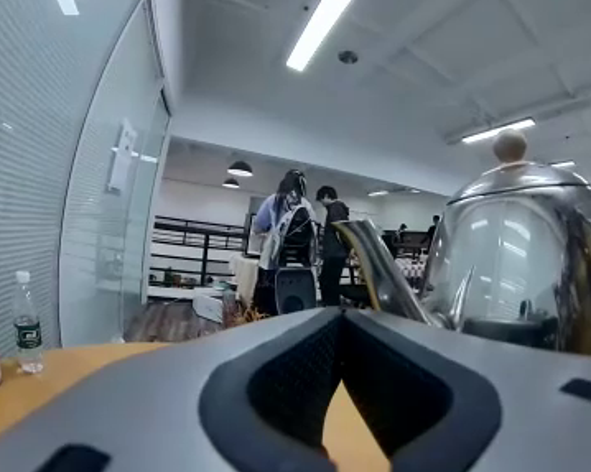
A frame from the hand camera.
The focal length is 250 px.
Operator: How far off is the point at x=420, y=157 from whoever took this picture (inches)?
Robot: 178.2 in
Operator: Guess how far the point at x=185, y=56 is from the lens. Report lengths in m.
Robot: 2.392 m
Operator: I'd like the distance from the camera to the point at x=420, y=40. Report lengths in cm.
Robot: 231.4 cm
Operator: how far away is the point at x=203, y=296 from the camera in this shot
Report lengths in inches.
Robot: 115.0 in
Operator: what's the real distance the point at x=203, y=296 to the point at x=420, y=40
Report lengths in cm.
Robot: 421.8 cm
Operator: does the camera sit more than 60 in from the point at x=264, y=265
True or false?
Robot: True
